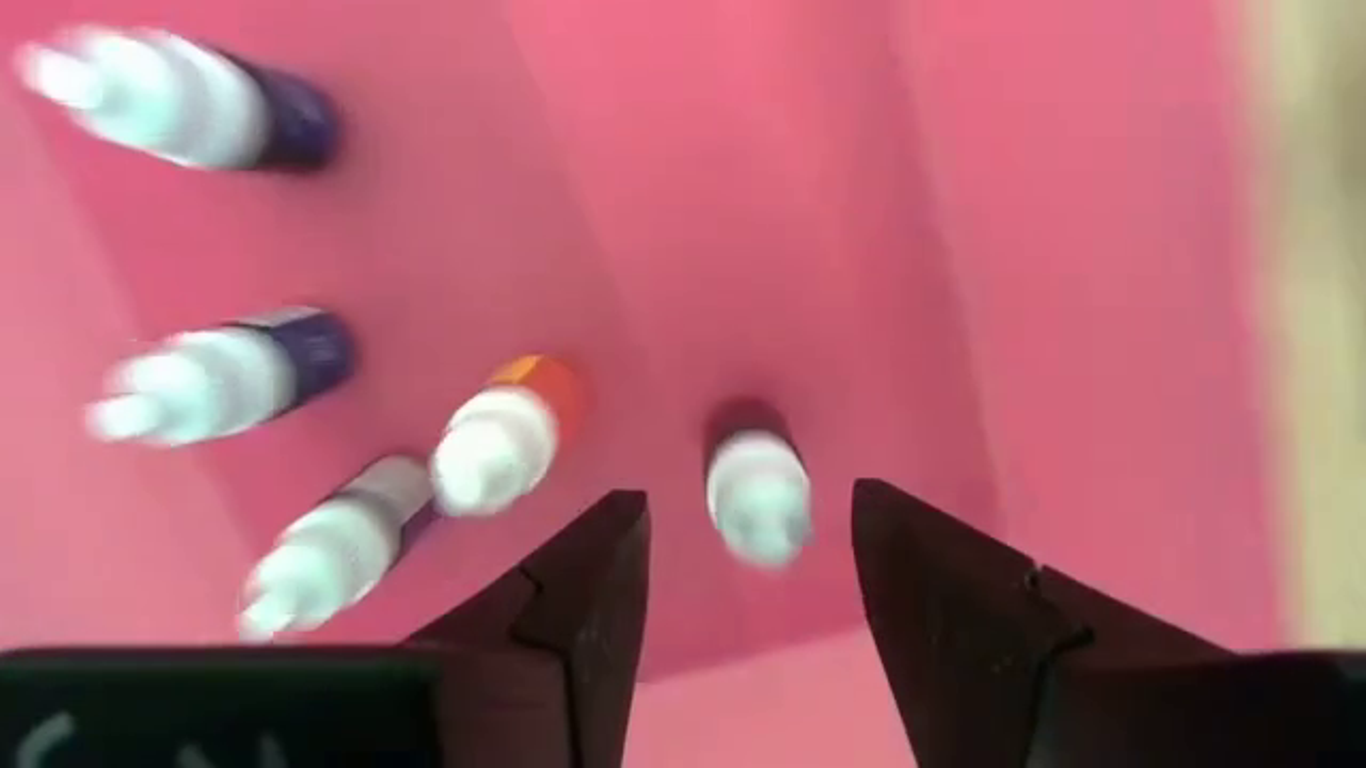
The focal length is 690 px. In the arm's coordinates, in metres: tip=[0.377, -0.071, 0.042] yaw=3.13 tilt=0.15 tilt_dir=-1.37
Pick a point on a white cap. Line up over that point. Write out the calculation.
White cap: at (756, 476)
Going straight down, the gripper lands at: (751, 493)
Gap right in the picture ≈ 0.001 m
Gap up in the picture ≈ 0.002 m
Picture right, in the arm's axes = (cos(yaw), sin(yaw)) = (cos(3.13), sin(3.13)) = (-1.000, 0.012)
Picture up, in the arm's axes = (-sin(yaw), cos(yaw)) = (-0.012, -1.000)
Move = gap right × picture right + gap up × picture up = 0.001 × (-1.000, 0.012) + 0.002 × (-0.012, -1.000) = (-0.001, -0.002) m
New position = tip + move = (0.377, -0.071) + (-0.001, -0.002) = (0.376, -0.073) m
Length of the move = √((-0.001)² + (-0.002)²) = 0.002 m
Lined up to begin with (within 0.02 m)? 0.002 < 0.02, so yes
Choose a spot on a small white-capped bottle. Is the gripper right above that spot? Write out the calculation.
Small white-capped bottle: at (225, 376)
Going straight down, the gripper lands at: (751, 493)
Gap right in the picture ≈ -0.083 m
Gap up in the picture ≈ 0.020 m
Picture right, in the arm's axes = (cos(yaw), sin(yaw)) = (cos(3.13), sin(3.13)) = (-1.000, 0.012)
Picture up, in the arm's axes = (-sin(yaw), cos(yaw)) = (-0.012, -1.000)
Move = gap right × picture right + gap up × picture up = -0.083 × (-1.000, 0.012) + 0.020 × (-0.012, -1.000) = (0.083, -0.021) m
New position = tip + move = (0.377, -0.071) + (0.083, -0.021) = (0.460, -0.092) m
Length of the move = √(0.083² + (-0.021)²) = 0.086 m
Lined up (within 0.02 m)? 0.086 ≥ 0.02, so no
